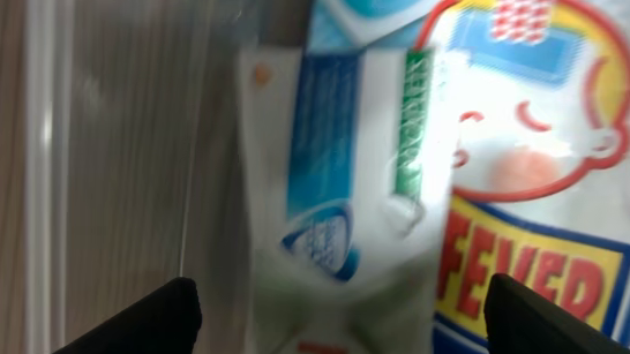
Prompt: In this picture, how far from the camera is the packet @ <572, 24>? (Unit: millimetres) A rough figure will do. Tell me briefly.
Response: 89 millimeters from the camera.

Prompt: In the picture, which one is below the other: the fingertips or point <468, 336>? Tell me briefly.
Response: Point <468, 336> appears below the fingertips in the picture.

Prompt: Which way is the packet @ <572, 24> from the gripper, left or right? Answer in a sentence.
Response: I'm going with right.

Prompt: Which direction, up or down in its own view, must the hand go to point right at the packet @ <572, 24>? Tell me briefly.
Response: Up, toward the packet @ <572, 24>.

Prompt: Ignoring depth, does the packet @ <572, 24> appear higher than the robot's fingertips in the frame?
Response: Yes.

